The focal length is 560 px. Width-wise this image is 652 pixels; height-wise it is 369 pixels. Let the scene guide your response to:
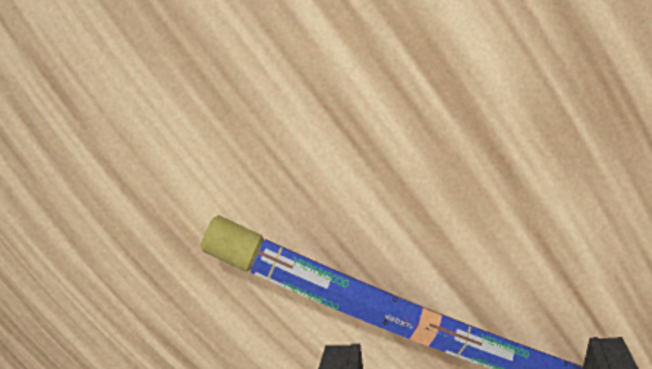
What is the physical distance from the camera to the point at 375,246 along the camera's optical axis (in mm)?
134

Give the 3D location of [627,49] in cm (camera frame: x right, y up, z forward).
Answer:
(6.3, 2.9, 10.2)

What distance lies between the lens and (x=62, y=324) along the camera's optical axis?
16.9cm

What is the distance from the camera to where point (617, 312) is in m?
0.131

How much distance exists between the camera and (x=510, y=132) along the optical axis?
0.116 metres

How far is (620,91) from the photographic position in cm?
10.7

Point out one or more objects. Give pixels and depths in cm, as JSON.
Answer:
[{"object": "pencil", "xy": [389, 309], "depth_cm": 13.2}]

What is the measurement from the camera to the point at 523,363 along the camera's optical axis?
0.132 meters

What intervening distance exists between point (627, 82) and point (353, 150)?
0.062 m

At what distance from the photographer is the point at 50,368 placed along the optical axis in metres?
0.181

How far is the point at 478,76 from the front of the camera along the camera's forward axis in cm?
11.2

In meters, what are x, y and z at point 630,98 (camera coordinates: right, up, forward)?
(0.066, 0.019, 0.107)
